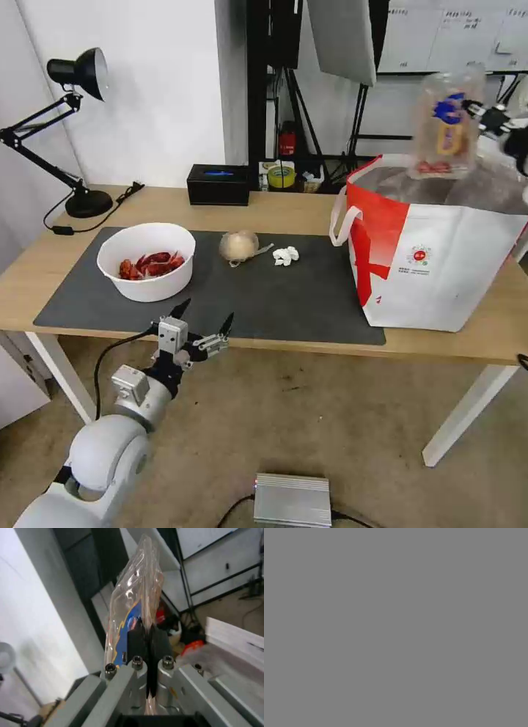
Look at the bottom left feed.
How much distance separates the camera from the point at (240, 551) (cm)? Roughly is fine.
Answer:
240 centimeters from the camera.
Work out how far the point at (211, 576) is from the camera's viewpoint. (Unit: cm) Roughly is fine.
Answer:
262 centimeters, roughly.
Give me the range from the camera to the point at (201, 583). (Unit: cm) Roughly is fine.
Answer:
The depth is 269 centimeters.
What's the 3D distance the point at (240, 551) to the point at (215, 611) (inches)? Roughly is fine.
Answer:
That's roughly 36 inches.
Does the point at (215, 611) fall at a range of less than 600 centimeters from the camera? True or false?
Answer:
true
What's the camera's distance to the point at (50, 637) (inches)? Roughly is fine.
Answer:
Somewhere near 30 inches.
